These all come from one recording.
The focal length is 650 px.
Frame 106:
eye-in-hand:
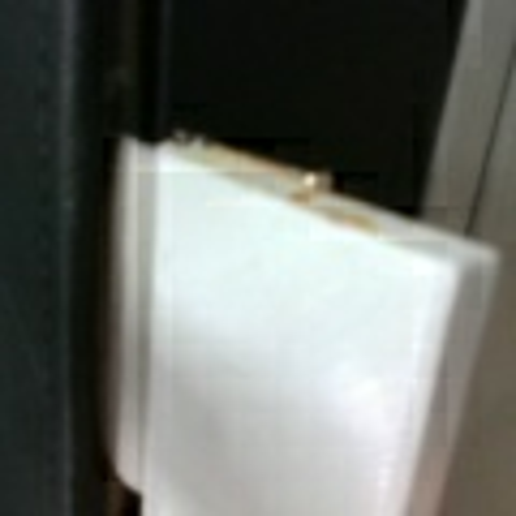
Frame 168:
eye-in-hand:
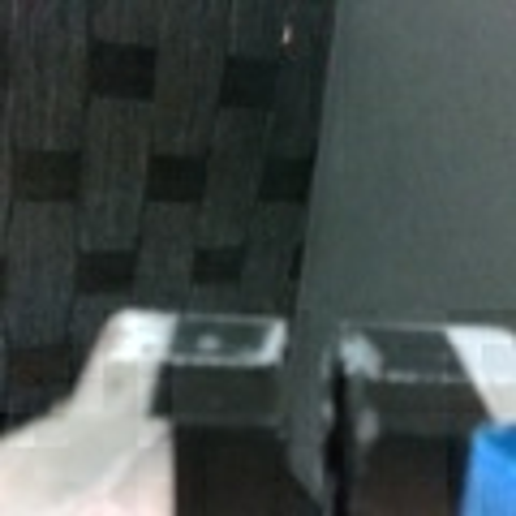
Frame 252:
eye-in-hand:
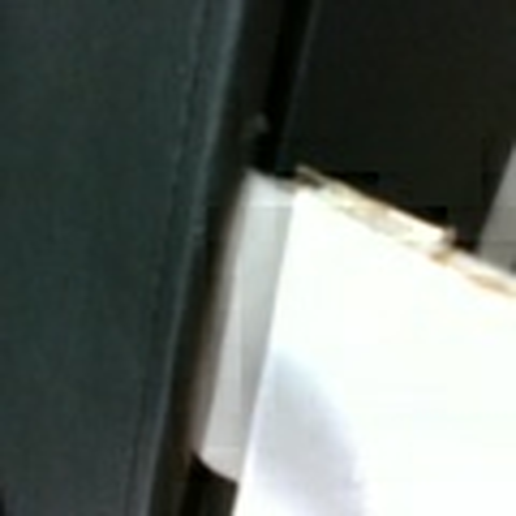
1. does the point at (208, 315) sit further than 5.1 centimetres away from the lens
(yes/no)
Yes
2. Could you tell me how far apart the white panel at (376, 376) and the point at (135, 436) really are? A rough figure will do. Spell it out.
Five centimetres
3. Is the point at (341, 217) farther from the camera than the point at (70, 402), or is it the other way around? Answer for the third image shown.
The point at (70, 402)
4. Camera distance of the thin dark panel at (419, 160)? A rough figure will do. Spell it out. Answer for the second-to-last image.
Twenty-one centimetres
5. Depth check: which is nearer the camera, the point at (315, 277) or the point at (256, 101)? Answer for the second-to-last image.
The point at (315, 277)
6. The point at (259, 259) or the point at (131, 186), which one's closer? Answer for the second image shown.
The point at (131, 186)
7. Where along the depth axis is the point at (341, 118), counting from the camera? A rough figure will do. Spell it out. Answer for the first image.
Eight centimetres
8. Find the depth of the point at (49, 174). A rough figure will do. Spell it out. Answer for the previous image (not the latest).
Thirty-five centimetres
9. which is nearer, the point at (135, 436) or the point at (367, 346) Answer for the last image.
The point at (367, 346)
